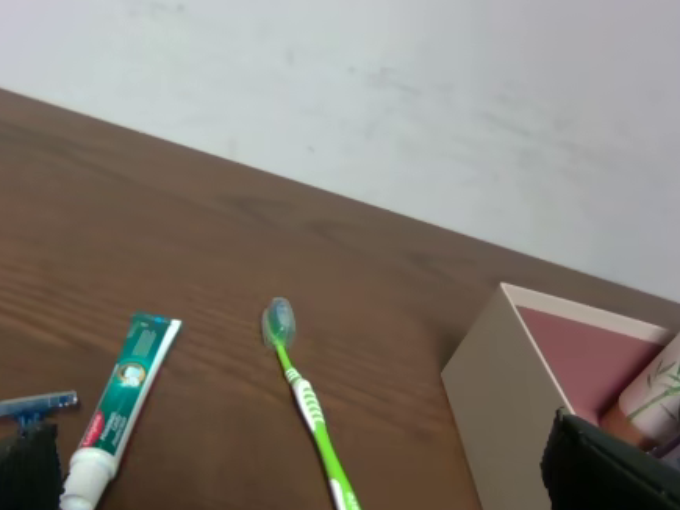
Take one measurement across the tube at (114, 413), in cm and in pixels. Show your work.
Actual size ≈ 2.0 cm
Edges: (97, 406), (133, 422)
Size in pixels = √((133 − 97)² + (422 − 406)²) = 39 px
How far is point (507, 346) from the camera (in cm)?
31.6
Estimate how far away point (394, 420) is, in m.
0.341
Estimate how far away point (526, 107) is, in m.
0.557
